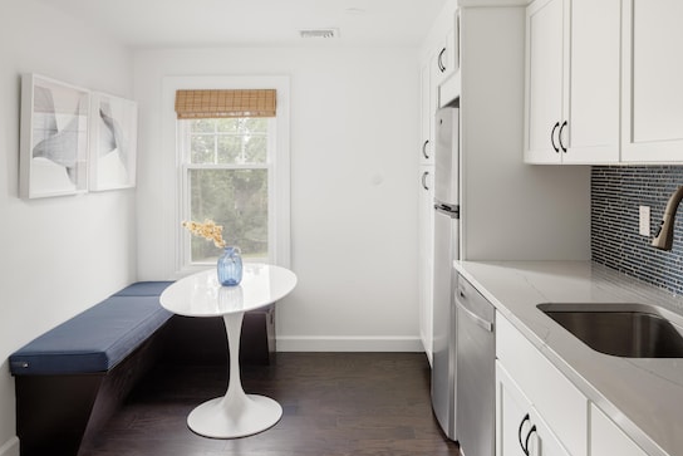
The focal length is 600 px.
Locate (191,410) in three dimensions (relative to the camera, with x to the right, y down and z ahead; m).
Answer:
(-0.88, 1.06, 3.55)

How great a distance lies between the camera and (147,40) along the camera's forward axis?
4.28 metres

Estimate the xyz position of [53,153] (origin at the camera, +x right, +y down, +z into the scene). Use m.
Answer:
(-1.55, -0.40, 3.27)

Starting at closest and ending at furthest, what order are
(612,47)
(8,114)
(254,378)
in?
(612,47), (8,114), (254,378)

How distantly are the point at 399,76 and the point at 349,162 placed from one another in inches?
29.3

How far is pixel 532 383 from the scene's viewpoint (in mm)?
1787

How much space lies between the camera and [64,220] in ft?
11.4

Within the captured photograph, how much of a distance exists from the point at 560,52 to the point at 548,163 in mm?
501

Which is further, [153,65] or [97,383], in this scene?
[153,65]

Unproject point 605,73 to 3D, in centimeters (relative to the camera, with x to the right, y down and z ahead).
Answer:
(91, -53, 205)

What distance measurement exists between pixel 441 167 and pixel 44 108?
2096 millimetres

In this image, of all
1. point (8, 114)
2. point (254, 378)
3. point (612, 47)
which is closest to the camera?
point (612, 47)

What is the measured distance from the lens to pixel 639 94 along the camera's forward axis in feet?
5.98

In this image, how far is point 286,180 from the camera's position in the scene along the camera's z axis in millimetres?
4533

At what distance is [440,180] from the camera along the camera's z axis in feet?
10.5

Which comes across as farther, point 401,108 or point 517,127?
point 401,108

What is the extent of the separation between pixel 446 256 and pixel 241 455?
4.65 ft

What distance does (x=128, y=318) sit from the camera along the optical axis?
350cm

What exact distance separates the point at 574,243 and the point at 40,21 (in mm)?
3021

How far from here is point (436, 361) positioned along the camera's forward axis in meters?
3.34

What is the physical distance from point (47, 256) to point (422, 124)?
257cm

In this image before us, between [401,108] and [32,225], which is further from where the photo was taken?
[401,108]

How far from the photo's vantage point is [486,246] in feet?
9.85
